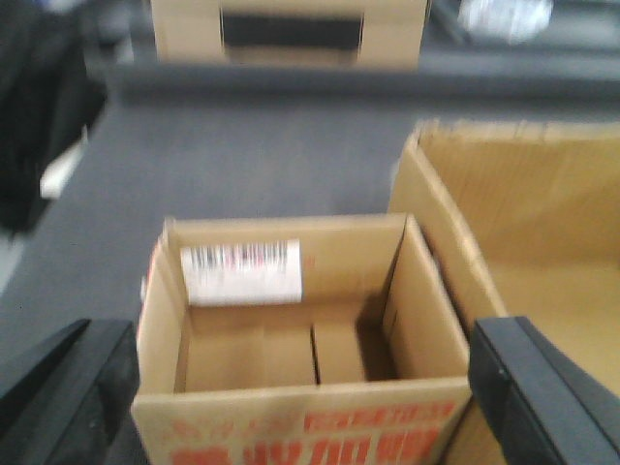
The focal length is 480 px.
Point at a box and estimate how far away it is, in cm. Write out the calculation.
Position in the image: (322, 33)
Endpoints: (155, 34), (421, 34)
Span in pixels = 421 - 155 = 266 px
Actual span ≈ 43.7 cm
Distance from the camera = focal length * actual span / span in pixels = 480 * 43.7 / 266 = 78.9 cm
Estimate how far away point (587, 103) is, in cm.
85.9
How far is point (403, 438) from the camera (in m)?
0.295
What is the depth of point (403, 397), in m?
0.262
